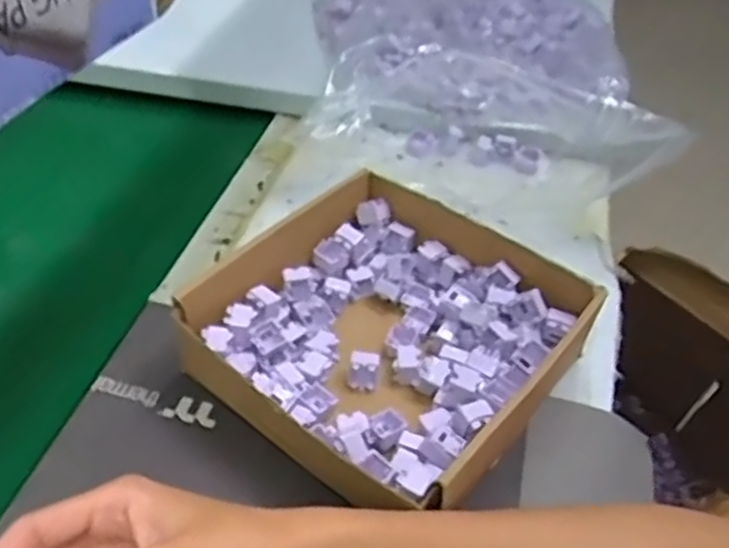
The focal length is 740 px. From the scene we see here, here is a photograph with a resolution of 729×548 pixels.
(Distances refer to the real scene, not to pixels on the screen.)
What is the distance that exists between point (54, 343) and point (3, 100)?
29.3 cm

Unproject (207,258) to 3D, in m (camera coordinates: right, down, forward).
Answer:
(-0.127, -0.013, 0.597)

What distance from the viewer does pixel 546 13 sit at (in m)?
0.833

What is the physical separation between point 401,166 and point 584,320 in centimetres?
29.3

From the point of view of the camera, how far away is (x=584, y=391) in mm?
513

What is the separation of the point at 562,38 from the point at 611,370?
43.3cm

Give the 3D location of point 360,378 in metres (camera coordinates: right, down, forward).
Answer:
(-0.003, 0.069, 0.487)

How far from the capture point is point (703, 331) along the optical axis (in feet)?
3.259

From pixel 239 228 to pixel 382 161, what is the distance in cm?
17.3

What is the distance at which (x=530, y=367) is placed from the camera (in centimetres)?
48.0

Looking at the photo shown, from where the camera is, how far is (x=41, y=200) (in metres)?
0.624

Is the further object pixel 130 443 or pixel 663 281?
pixel 663 281

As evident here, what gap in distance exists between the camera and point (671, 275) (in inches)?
38.89

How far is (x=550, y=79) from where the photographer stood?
764mm

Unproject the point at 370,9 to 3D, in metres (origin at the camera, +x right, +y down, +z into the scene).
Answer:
(0.007, -0.296, 0.826)

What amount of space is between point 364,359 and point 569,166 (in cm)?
35.9

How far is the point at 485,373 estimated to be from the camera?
46.9 centimetres

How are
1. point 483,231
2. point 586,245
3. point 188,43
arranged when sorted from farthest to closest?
1. point 188,43
2. point 586,245
3. point 483,231

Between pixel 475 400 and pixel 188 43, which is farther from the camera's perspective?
pixel 188 43

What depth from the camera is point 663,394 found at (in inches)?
46.97

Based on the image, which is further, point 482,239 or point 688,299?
point 688,299

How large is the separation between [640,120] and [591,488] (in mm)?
290

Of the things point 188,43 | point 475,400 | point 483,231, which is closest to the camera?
point 475,400
